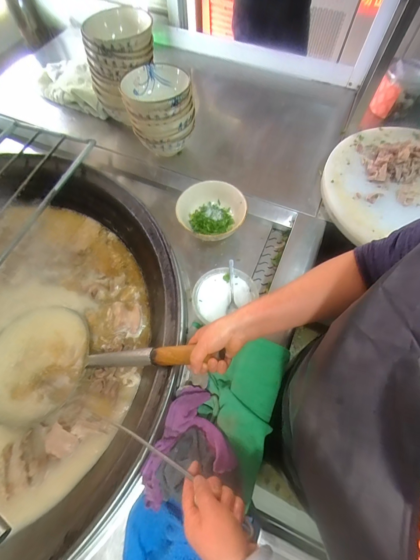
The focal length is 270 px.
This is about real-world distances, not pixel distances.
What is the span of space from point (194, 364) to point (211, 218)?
1.206 feet

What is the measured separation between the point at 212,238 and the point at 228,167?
23.1 cm

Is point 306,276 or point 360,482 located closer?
point 360,482

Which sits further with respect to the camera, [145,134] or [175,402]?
[145,134]

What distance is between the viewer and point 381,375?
0.215 m

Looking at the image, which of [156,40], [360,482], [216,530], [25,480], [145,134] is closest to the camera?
[360,482]

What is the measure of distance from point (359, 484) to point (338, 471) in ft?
0.064

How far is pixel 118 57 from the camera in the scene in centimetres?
57.3

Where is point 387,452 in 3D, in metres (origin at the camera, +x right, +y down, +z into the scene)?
(0.126, 0.122, 0.191)

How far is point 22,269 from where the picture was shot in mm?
662

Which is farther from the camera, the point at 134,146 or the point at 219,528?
the point at 134,146

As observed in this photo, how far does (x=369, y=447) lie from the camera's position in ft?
0.667

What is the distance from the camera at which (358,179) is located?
609 mm

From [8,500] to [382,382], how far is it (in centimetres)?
63.8

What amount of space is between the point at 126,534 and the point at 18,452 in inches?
10.02

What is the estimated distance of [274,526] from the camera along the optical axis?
61.1cm

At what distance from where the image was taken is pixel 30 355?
0.592 meters

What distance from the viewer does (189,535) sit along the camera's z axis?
332 millimetres

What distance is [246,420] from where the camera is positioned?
48.2 cm

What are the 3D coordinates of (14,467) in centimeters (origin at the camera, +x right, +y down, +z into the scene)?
(-36.8, 35.2, 50.6)

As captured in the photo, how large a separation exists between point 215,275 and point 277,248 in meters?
0.188

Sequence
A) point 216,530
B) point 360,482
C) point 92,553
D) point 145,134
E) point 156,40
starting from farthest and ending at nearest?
point 156,40 > point 145,134 > point 92,553 > point 216,530 > point 360,482

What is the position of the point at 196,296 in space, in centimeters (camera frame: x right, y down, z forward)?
(-2.9, 3.5, 56.6)
